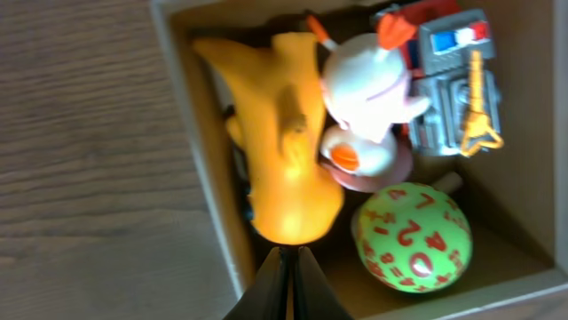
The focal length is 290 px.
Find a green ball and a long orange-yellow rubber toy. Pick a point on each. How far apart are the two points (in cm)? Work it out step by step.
Green ball: pixel (413, 235), depth: about 16.3 cm
Long orange-yellow rubber toy: pixel (284, 151), depth: about 16.5 cm
Difference in the image plane: about 8.7 cm
Depth difference = 16.5 - 16.3 = 0.2 cm
Total distance = sqrt(difference in the image plane^2 + depth difference^2) = sqrt(8.7^2 + 0.2^2) = 8.7 cm
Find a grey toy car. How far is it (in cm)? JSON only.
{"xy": [457, 89], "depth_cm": 16.0}
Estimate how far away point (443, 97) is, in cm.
16.4
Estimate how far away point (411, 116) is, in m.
0.169
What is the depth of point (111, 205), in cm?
23.8
